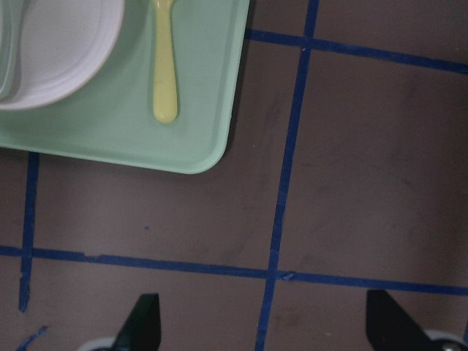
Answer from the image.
Which way and how far, horizontally and vertically, to line the fingers up with the plate at <69, 36>? No need to be exact. -> Left 16 centimeters; up 17 centimeters.
How far ahead of your fingertips is the plate at <69, 36>, counting only the way the gripper faces? No need to be exact. -> Approximately 16 centimeters.
